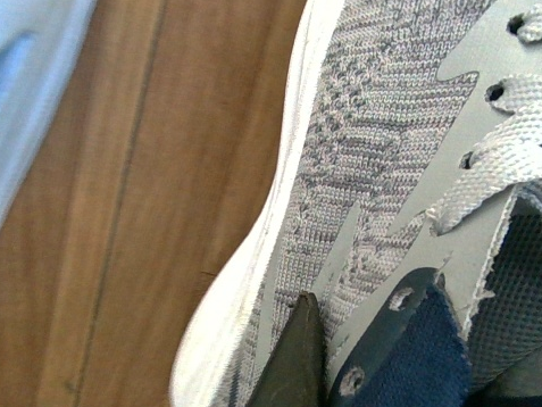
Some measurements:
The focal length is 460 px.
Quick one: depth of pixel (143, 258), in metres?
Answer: Roughly 0.175 m.
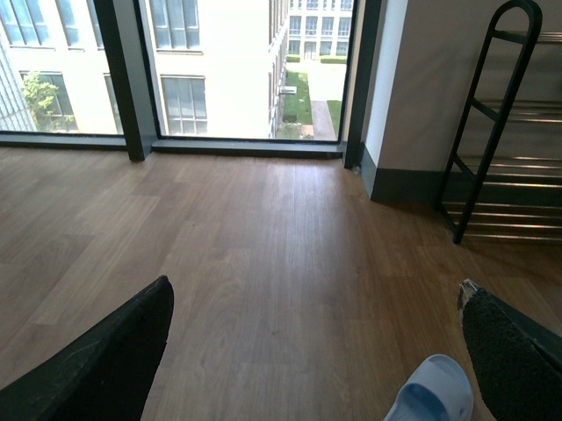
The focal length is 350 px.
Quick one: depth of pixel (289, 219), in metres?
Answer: Roughly 1.036 m.
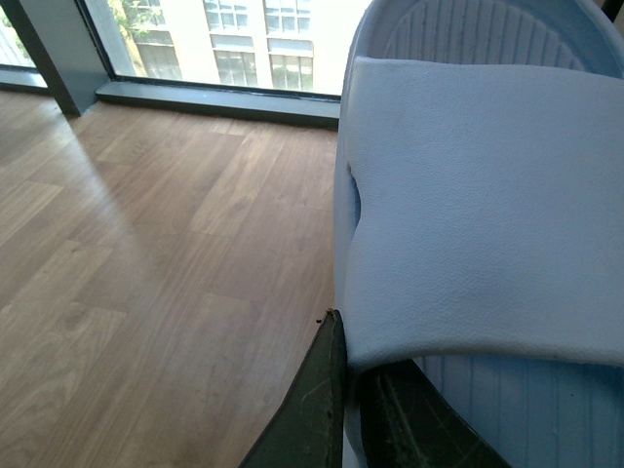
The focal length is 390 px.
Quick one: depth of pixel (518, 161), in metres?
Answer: Roughly 0.087 m.
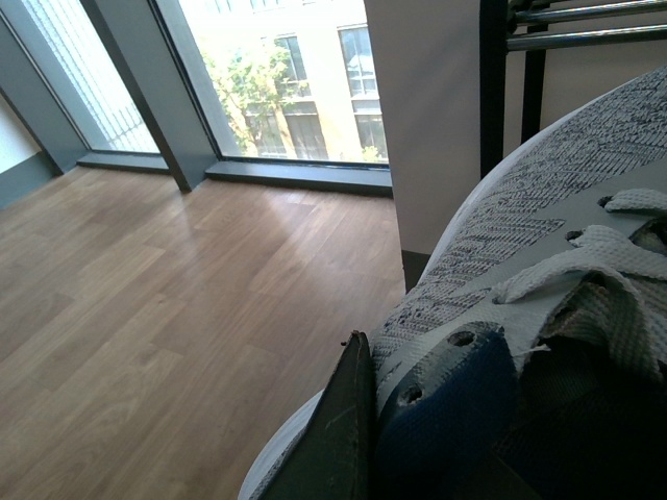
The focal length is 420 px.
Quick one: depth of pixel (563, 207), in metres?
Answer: Roughly 0.108 m.
